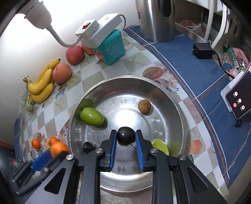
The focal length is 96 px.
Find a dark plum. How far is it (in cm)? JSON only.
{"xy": [125, 136], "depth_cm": 11.9}
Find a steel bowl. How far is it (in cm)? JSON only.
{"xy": [167, 109], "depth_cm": 17.0}
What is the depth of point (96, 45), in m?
0.174
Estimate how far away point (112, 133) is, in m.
0.110
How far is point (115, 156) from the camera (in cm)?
17.9
